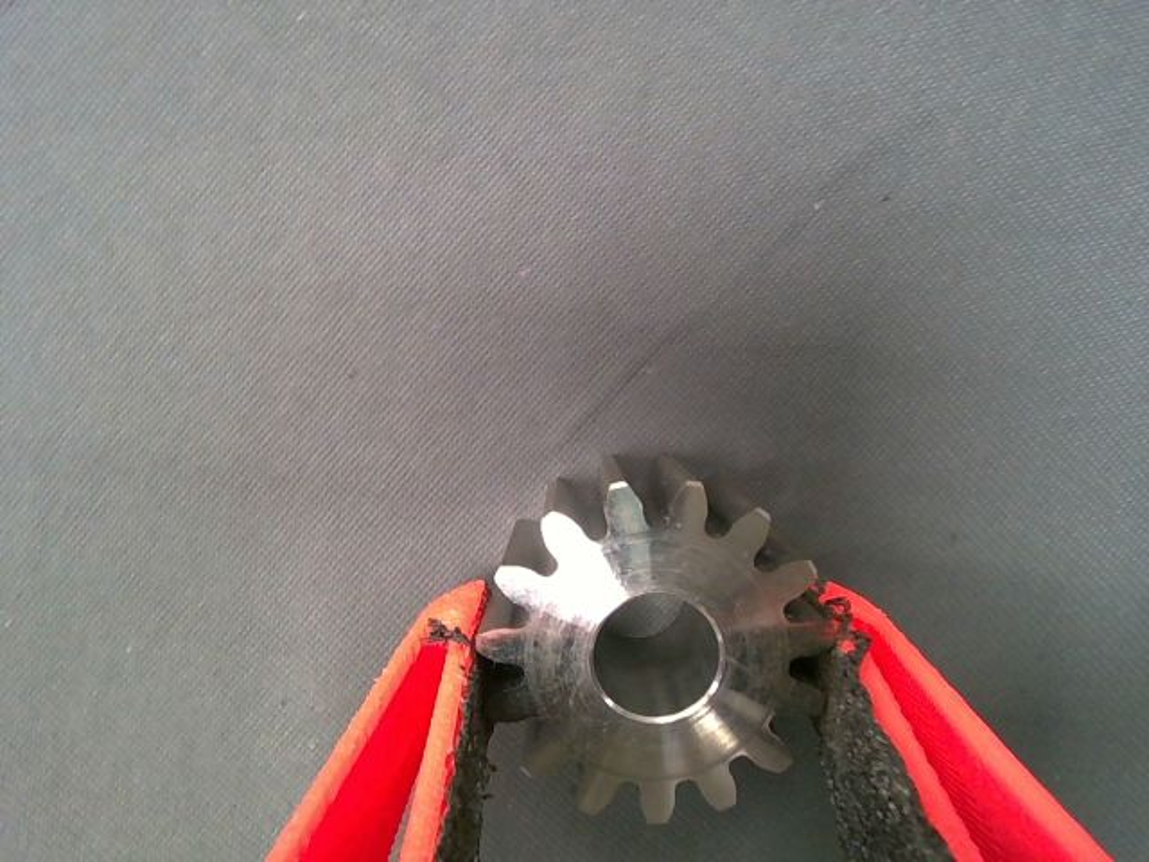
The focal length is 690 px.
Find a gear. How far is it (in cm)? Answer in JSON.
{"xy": [656, 645], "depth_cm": 8.8}
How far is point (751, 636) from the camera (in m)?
0.08
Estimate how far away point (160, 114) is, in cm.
9.5
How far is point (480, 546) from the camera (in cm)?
10.2
